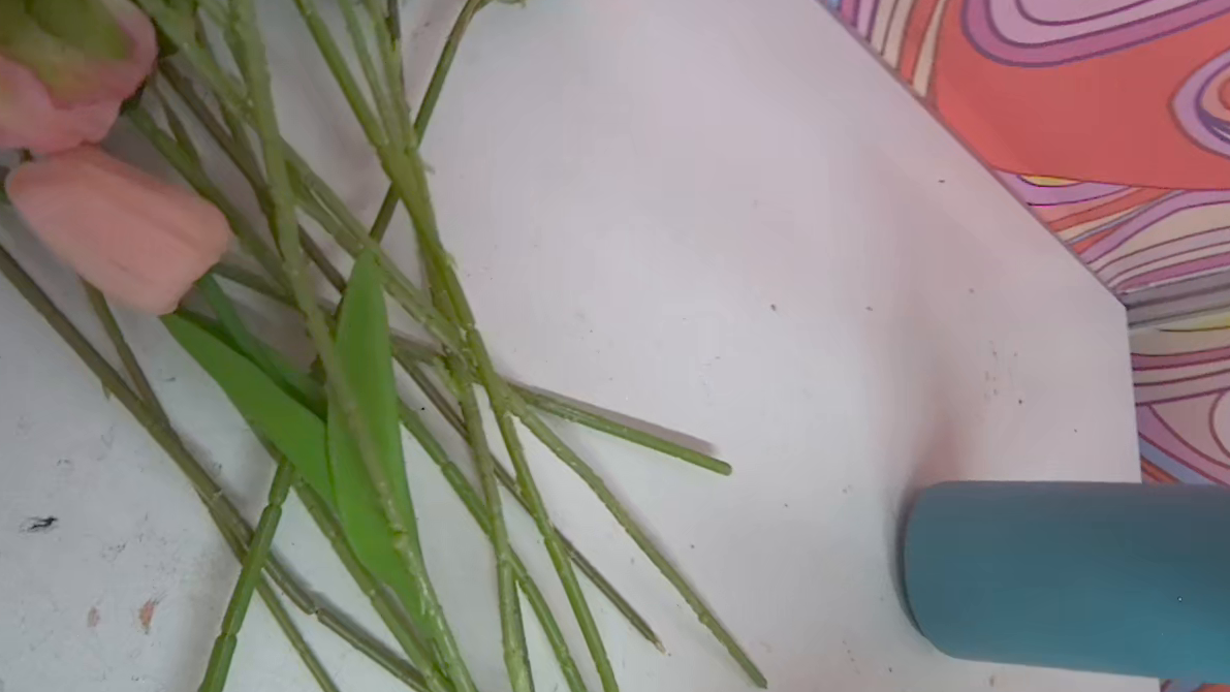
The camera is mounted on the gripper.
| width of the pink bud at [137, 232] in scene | 2.8cm |
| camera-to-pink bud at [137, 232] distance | 17.2cm |
